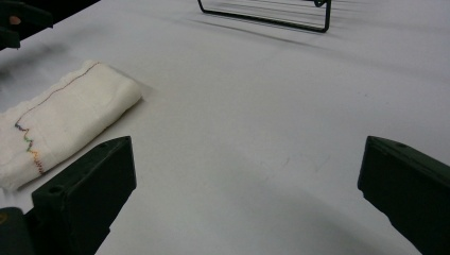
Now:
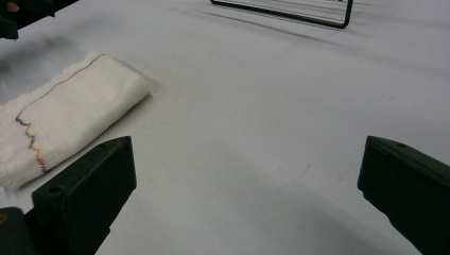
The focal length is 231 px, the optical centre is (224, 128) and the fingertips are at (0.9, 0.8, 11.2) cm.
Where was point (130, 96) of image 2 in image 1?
[124, 100]
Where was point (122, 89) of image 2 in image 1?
[116, 94]
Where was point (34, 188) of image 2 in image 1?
[33, 189]
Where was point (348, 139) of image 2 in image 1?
[330, 136]
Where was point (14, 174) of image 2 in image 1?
[13, 176]
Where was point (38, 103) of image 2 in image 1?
[37, 110]
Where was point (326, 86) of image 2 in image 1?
[307, 87]
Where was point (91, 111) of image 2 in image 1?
[87, 115]
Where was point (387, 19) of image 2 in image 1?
[365, 23]
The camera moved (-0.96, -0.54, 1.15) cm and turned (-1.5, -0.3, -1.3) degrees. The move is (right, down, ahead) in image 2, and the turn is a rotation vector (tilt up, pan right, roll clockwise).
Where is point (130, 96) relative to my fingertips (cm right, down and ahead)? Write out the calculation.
In image 1: (124, 100)
Lens distortion: small
Corrected for the turn = (124, 100) rotated by (1.5, 0.3, 1.3) degrees = (126, 92)
Disparity in x = 126 − 130 = -4 px, too small to triangulate
Estimated depth ≈ 20.9 cm
Right of the camera = (x − centre x) × depth / focal length = (130 − 224) × 20.9 / 231 = -8.5 cm
Down from the camera = (y − centre y) × depth / focal length = (96 − 128) × 20.9 / 231 = -2.9 cm
From the fingertips = (right, down, depth) − fingertips = (-8.5, -2.9, 20.9) − (0.9, 0.8, 11.2) = (-9.4, -3.7, 9.7) cm
Would closing now pinch that exact spot? no
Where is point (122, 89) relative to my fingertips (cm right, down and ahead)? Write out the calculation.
In image 1: (116, 94)
Lens distortion: small
Corrected for the turn = (116, 94) rotated by (1.5, 0.3, 1.3) degrees = (118, 85)
Disparity in x = 118 − 122 = -4 px, too small to triangulate
Estimated depth ≈ 21.3 cm
Right of the camera = (x − centre x) × depth / focal length = (122 − 224) × 21.3 / 231 = -9.4 cm
Down from the camera = (y − centre y) × depth / focal length = (89 − 128) × 21.3 / 231 = -3.6 cm
From the fingertips = (right, down, depth) − fingertips = (-9.4, -3.6, 21.3) − (0.9, 0.8, 11.2) = (-10.3, -4.4, 10.1) cm
Would closing now pinch that exact spot? no
